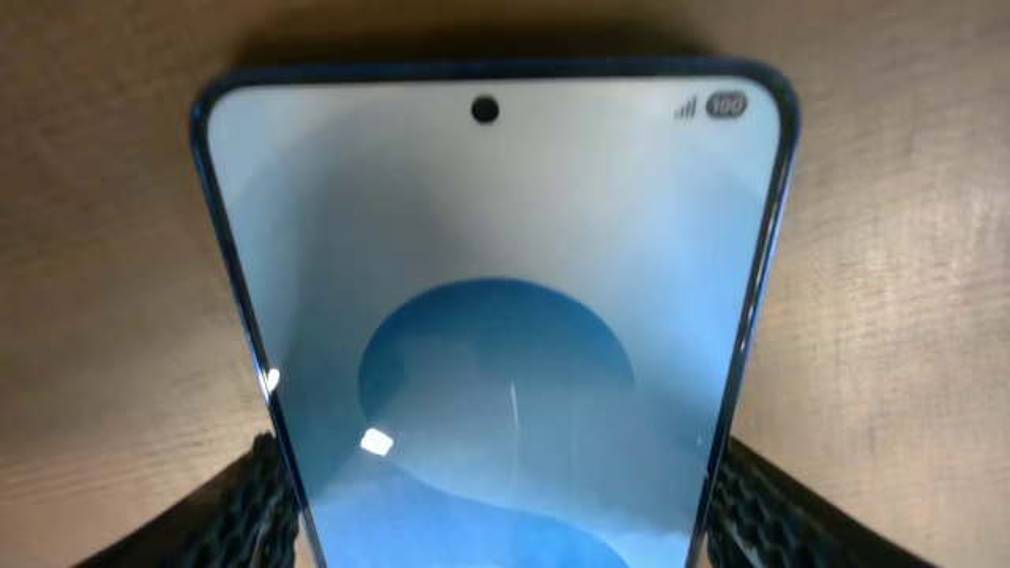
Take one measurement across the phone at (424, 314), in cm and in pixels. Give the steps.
True size ≈ 7.5 cm
Edge pixels: (242, 316), (755, 311)
Size in pixels = sqrt((755 - 242)^2 + (316 - 311)^2) = 513 px
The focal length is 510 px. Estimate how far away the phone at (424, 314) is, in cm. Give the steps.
Distance from the camera = focal length * true size / size in pixels = 510 * 7.5 / 513 = 7.5 cm
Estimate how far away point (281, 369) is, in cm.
8.0
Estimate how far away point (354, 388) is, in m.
0.081
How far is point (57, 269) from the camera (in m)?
0.082
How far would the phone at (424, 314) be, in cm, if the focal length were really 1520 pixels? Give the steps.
Distance from the camera = focal length * true size / size in pixels = 1520 * 7.5 / 513 = 22.2 cm
